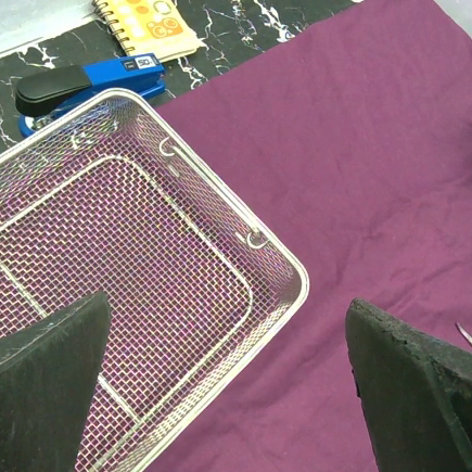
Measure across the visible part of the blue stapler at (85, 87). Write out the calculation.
True span ≈ 14.3 cm
Edges: (18, 109), (161, 64)
Apparent span = √((161 - 18)² + (109 - 64)²) = 150 px
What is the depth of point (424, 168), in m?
0.51
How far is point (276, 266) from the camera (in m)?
0.38
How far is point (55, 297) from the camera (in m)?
0.37
